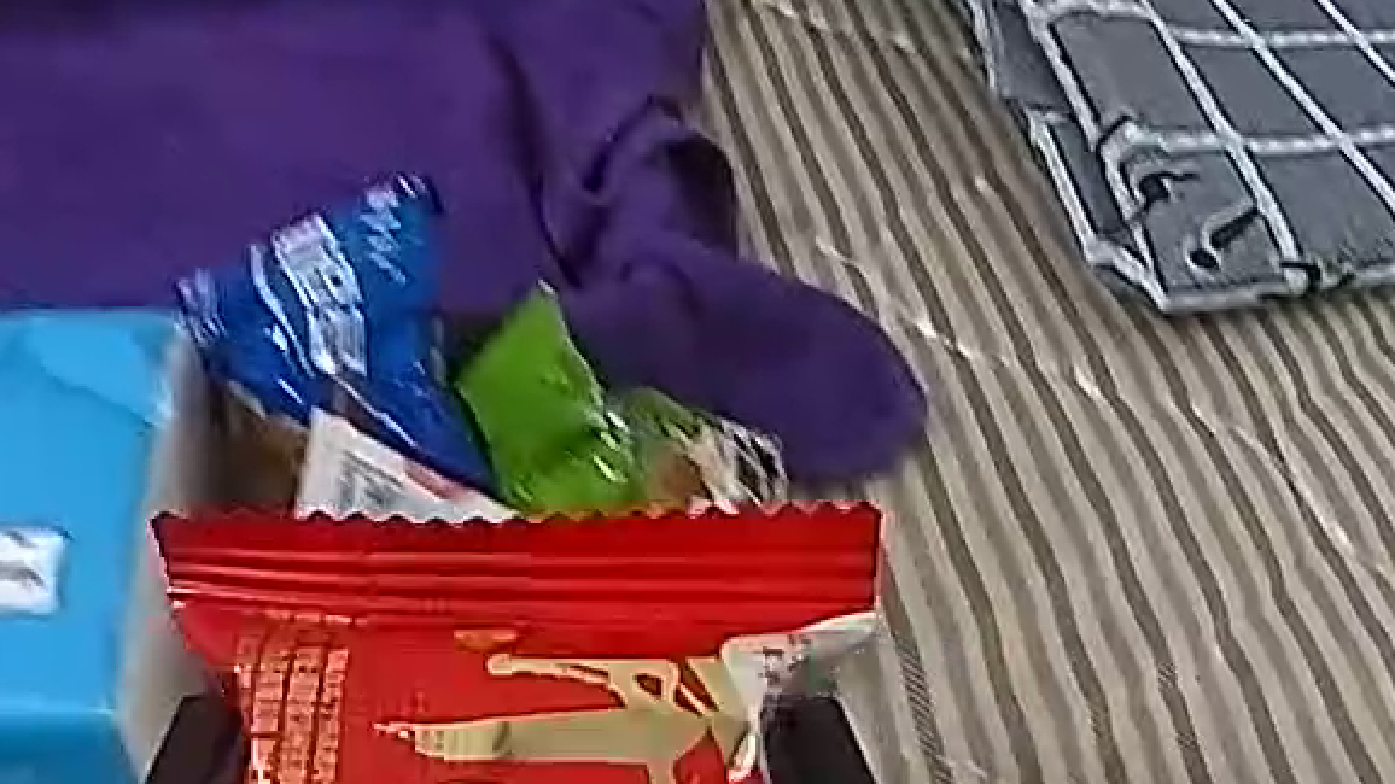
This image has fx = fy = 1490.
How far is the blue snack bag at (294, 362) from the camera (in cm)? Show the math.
Real span ≈ 3.9 cm
Endpoints: (214, 378), (437, 334)
Span in pixels = √((437 − 214)² + (378 − 334)²) = 227 px
Depth = focal length × real span ÷ span in pixels = 1490 × 3.9 ÷ 227 = 25.6 cm
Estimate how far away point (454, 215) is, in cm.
34.2
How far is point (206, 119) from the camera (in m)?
0.389
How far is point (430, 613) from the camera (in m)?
0.108
